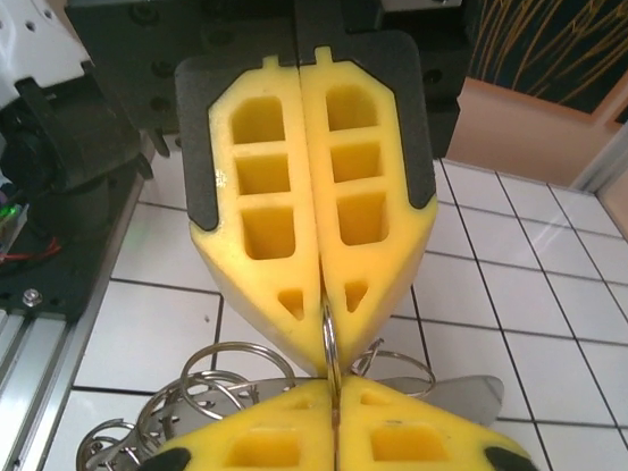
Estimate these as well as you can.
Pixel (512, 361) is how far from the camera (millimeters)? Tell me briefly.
The distance between the lens and pixel (512, 361) is 455 mm.
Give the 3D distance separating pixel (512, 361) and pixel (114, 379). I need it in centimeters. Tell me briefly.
The actual distance between pixel (512, 361) and pixel (114, 379) is close to 37.5 cm.
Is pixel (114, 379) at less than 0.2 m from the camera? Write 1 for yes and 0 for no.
0
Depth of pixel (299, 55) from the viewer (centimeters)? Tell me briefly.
Pixel (299, 55) has a depth from the camera of 9.8 cm.
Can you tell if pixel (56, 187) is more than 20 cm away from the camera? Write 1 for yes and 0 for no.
1
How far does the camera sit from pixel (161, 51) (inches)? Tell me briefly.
The distance from the camera to pixel (161, 51) is 4.4 in.
